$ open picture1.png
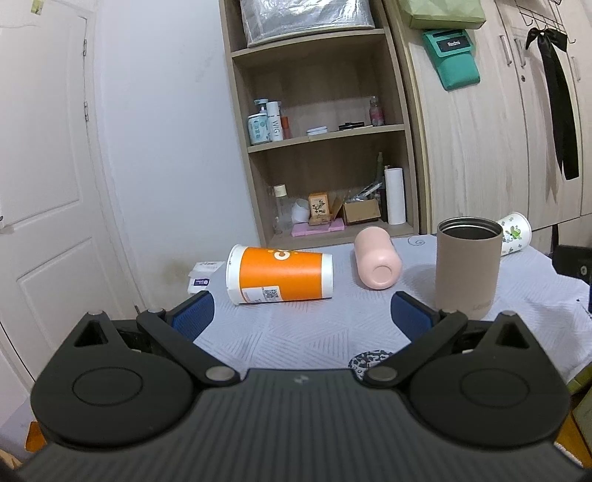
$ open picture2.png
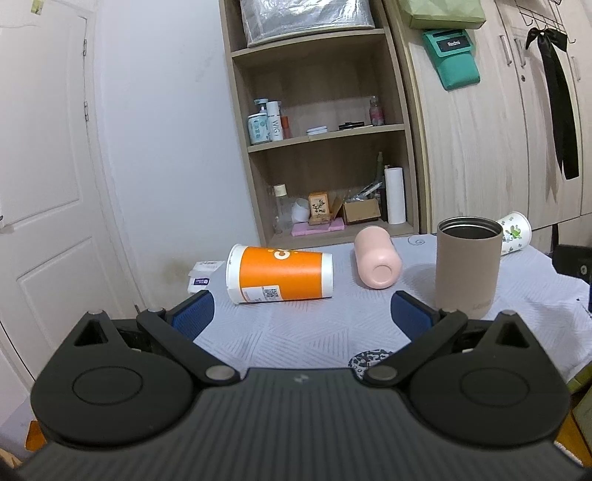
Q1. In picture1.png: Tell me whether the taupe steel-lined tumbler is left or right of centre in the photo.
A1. right

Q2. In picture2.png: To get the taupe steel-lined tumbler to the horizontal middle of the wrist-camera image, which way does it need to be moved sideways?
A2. left

